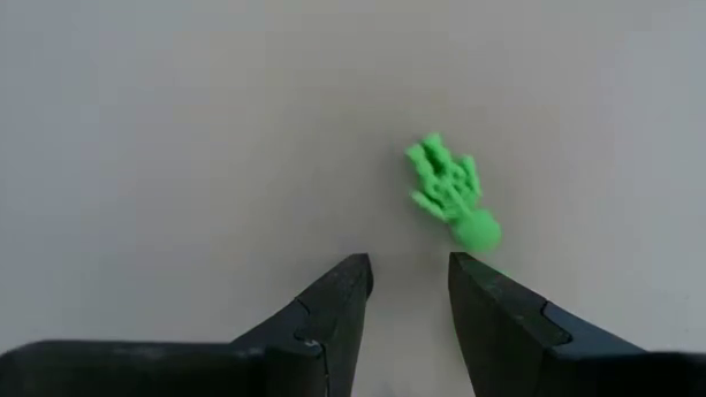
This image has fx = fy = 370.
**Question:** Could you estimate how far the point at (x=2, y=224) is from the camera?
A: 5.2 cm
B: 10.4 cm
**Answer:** B

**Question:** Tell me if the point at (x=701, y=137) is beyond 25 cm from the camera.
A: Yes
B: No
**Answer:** B

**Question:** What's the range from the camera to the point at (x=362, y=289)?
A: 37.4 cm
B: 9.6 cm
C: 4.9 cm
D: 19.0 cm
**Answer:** B

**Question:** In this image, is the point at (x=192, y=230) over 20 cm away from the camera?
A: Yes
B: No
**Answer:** B

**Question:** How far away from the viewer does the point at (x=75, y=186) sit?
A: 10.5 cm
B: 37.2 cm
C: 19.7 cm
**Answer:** A

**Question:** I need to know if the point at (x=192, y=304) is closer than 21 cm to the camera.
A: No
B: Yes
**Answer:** B

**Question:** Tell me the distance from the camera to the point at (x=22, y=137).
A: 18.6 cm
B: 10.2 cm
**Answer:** B

